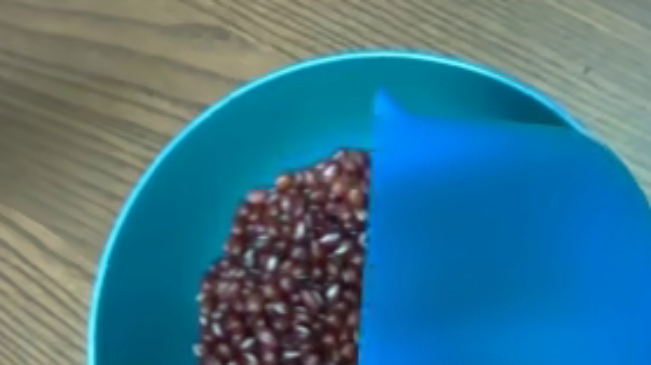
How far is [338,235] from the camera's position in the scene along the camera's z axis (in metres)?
0.257

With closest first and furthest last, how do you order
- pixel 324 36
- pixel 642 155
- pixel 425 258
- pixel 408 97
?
pixel 425 258 < pixel 408 97 < pixel 642 155 < pixel 324 36

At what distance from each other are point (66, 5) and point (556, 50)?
223mm

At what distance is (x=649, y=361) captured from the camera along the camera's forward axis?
0.101 metres

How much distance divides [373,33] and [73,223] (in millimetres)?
157

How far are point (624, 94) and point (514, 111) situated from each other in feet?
0.368

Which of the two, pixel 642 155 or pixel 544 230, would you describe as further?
pixel 642 155

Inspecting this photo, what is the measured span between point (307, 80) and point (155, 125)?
13.6 centimetres

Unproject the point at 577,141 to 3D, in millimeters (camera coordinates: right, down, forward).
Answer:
(41, -7, 121)

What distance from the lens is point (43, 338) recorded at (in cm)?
34.0

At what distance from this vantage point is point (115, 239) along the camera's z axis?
0.226m

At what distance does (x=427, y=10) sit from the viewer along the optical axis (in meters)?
0.327

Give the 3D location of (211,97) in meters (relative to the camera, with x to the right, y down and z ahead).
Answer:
(-0.049, -0.037, 0.342)

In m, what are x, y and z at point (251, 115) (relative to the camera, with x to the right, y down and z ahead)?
(-0.022, -0.020, 0.235)

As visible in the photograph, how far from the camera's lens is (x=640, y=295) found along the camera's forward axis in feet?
0.340

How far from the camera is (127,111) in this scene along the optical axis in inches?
13.75

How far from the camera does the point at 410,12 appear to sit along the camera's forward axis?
329mm

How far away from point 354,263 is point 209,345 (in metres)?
0.057

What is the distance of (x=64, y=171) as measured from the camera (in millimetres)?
351

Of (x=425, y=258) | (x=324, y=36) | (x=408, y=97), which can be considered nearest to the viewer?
(x=425, y=258)

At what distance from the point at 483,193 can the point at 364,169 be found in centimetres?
15.5

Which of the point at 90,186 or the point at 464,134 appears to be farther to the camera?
the point at 90,186

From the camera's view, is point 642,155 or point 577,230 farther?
point 642,155
